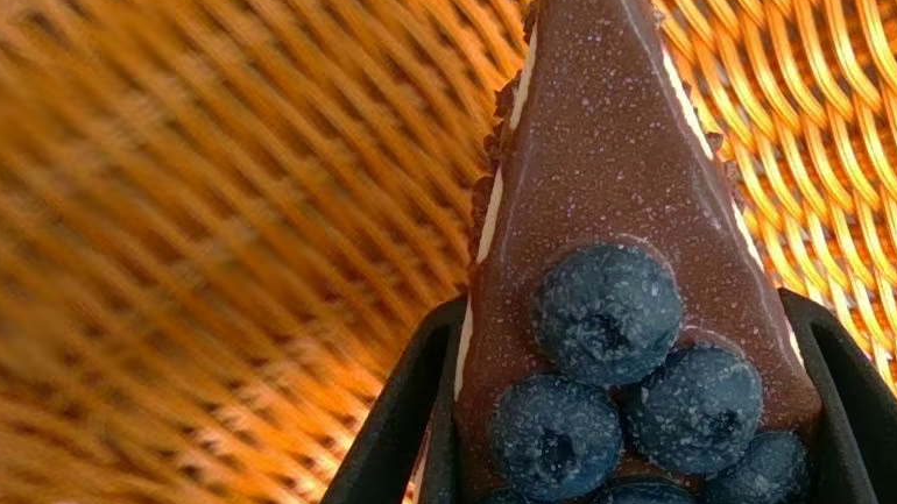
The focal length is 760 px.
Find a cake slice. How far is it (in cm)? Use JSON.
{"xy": [638, 398], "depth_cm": 8.8}
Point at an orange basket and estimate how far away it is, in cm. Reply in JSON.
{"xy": [147, 122], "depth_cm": 12.2}
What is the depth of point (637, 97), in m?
0.08
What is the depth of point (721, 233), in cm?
8.8
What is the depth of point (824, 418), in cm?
9.2
